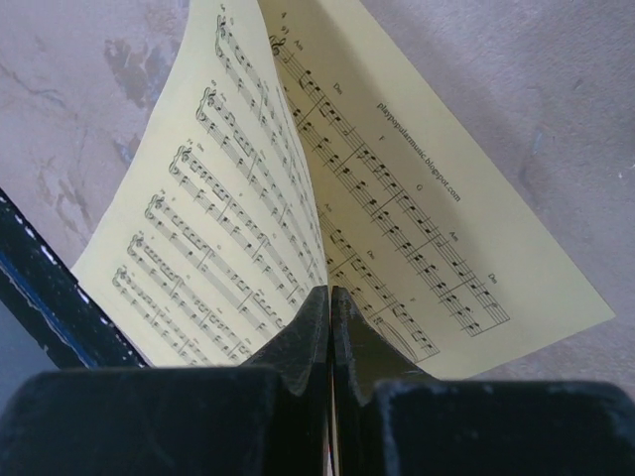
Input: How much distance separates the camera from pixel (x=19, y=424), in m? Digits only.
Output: 0.032
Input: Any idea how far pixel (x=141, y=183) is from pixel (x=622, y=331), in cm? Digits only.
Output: 26.6
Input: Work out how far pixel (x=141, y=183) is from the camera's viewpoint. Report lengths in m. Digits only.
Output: 0.272
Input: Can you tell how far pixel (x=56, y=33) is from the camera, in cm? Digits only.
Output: 25.6
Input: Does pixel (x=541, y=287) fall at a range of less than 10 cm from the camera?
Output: no
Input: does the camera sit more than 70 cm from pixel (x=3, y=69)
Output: no
